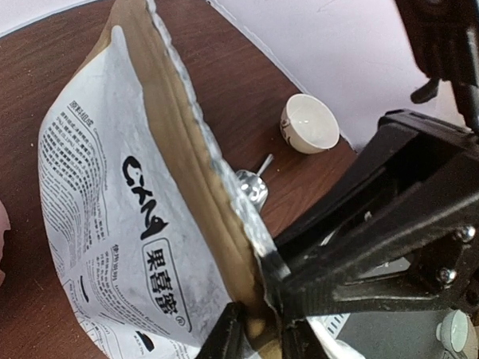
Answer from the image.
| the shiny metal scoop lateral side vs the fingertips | Left |
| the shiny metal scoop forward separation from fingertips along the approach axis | 27.8cm |
